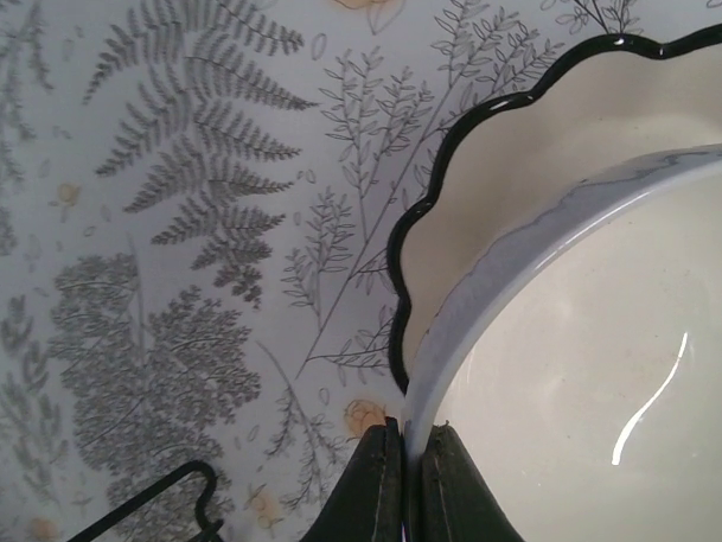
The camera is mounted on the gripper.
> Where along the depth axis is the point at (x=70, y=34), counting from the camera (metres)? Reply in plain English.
The distance between the lens and the point at (x=70, y=34) is 0.216 metres.
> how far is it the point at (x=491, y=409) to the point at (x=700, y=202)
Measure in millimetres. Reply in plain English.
The actual distance between the point at (x=491, y=409) and the point at (x=700, y=202) is close to 71 millimetres.
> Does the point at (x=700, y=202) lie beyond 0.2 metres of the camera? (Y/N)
N
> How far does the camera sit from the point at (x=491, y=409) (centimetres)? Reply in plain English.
The estimated depth of the point at (x=491, y=409) from the camera is 13.1 centimetres.
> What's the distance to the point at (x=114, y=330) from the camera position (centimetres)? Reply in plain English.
The distance from the camera to the point at (x=114, y=330) is 23.6 centimetres.
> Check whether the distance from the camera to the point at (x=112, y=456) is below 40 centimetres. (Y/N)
Y
